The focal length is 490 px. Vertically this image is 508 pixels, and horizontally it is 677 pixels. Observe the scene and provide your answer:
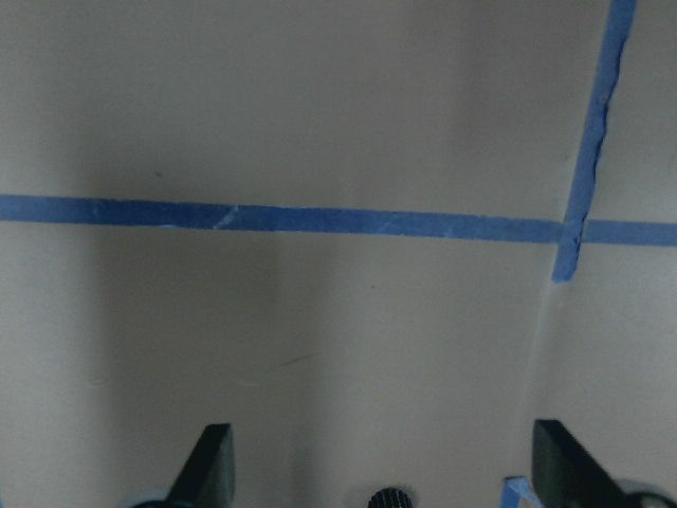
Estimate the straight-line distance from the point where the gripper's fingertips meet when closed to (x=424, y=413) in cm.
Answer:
6.8

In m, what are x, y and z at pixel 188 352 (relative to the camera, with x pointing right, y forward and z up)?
(-0.063, 0.203, -0.040)

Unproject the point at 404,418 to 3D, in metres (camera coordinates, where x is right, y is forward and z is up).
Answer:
(0.029, 0.222, -0.074)

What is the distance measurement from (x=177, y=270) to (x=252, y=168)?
5.0 centimetres

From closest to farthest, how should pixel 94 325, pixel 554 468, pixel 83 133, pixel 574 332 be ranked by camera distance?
pixel 554 468 < pixel 83 133 < pixel 94 325 < pixel 574 332

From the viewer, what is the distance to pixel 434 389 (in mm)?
219

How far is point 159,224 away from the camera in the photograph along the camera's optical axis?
0.609 ft

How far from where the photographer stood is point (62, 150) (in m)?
0.17

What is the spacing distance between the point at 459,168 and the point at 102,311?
0.495 ft

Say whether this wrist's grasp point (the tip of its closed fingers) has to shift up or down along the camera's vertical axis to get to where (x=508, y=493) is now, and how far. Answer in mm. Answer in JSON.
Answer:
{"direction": "down", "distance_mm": 59}

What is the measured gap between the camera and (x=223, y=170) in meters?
0.18

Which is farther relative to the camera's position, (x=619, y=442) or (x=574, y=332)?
(x=619, y=442)

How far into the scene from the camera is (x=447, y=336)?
0.692ft

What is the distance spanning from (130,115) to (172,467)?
0.497ft

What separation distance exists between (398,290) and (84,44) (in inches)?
5.69

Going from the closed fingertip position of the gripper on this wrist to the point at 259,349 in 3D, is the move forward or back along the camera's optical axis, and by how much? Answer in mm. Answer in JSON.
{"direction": "forward", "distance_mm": 45}

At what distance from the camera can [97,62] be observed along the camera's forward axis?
0.17 meters

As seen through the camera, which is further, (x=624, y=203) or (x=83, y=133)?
(x=624, y=203)

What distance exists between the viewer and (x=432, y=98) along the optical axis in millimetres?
180

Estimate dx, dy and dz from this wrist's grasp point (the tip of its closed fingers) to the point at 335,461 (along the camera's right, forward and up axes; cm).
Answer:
(-1.5, 6.6, -3.7)

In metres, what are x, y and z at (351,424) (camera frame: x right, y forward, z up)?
(0.005, 0.221, -0.076)

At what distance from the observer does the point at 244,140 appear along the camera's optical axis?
179 millimetres

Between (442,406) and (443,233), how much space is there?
82 millimetres

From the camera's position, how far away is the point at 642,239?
0.20 meters

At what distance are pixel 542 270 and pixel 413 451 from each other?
0.10 m

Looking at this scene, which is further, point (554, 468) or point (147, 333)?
point (147, 333)

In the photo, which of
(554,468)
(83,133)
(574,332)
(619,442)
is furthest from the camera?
(619,442)
